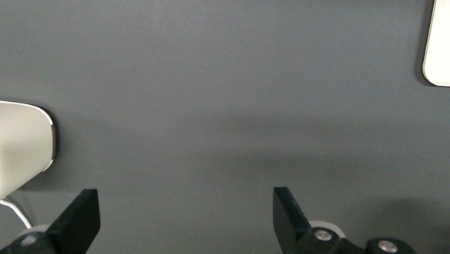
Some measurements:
Prompt: Is the toaster located at [3, 149] beyond where the jaws end up after a 48 cm advance along their pointing direction? Return a boolean.
Response: false

Prompt: How far does the toaster located at [3, 149] sit to either side of the jaws?
Response: For the fingers to line up with the toaster located at [3, 149], the hand should shift 29 cm to the left.

